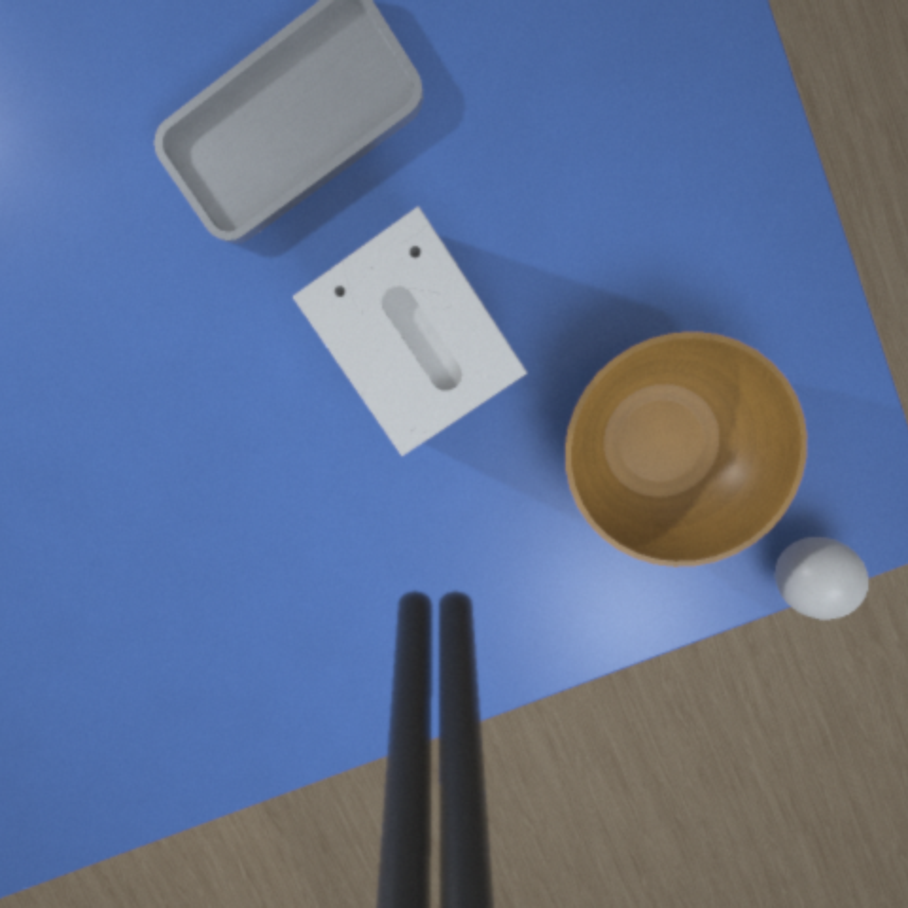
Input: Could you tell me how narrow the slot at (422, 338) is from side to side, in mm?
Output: Approx. 15 millimeters.
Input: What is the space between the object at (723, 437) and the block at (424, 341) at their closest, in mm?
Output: Approx. 31 millimeters.
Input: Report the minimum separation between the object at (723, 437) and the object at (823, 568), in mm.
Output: Approx. 33 millimeters.
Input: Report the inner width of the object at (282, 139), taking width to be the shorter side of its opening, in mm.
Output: Approx. 61 millimeters.
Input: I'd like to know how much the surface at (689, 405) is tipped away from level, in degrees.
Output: Approx. 4°.
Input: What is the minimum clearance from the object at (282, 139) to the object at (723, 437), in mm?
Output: Approx. 163 millimeters.
